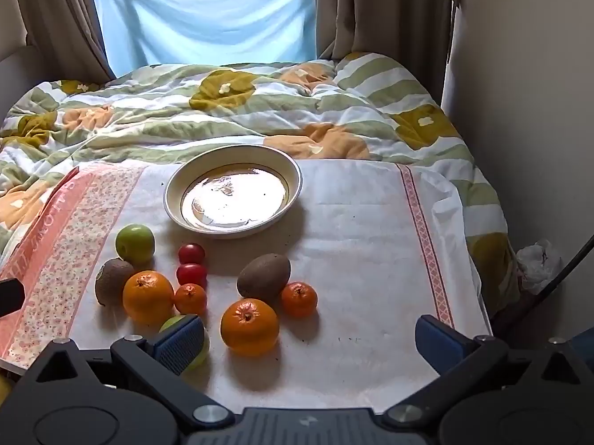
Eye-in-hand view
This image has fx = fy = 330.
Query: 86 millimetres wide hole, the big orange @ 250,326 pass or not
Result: Yes
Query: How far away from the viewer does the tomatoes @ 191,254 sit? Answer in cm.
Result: It's roughly 38.9 centimetres from the lens.
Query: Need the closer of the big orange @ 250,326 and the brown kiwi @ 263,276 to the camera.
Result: It's the big orange.
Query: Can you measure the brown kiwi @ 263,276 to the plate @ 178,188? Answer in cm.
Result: Looks like 22.6 centimetres.
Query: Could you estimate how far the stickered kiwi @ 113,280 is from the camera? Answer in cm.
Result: About 34.2 centimetres from the camera.
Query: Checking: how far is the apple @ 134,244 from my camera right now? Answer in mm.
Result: It's roughly 377 millimetres from the lens.
